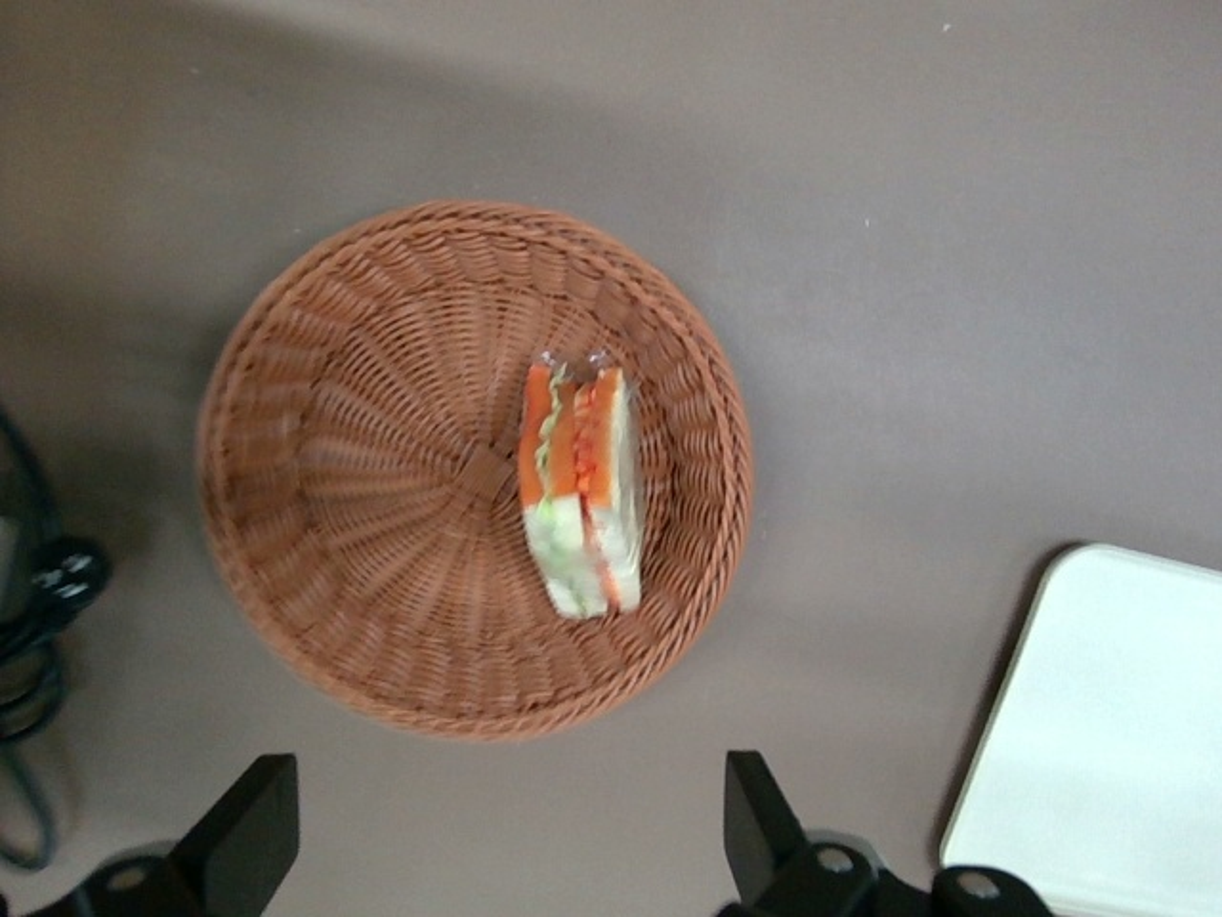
estimated depth of the beige tray @ <1108, 746>: 20 inches
estimated depth of the round reddish-brown wicker basket @ <363, 554>: 17 inches
estimated depth of the sandwich @ <579, 490>: 13 inches
